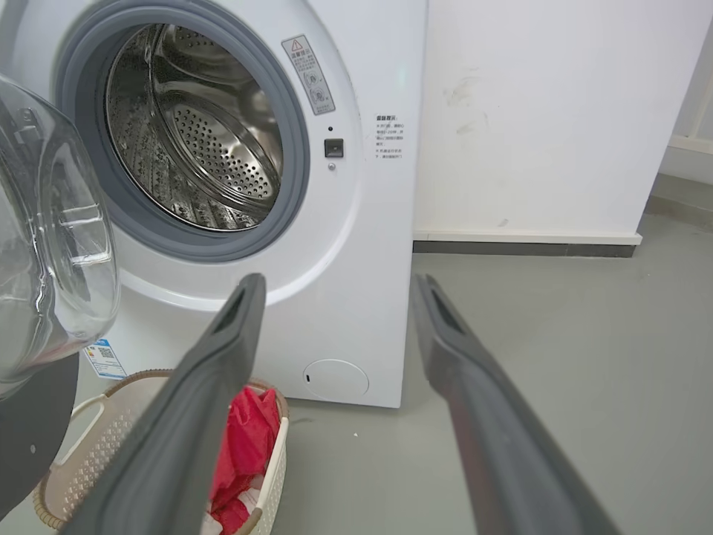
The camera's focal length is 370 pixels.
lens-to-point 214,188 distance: 864 mm.
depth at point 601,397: 717 mm.
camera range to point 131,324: 615 mm.
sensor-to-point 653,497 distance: 561 mm.
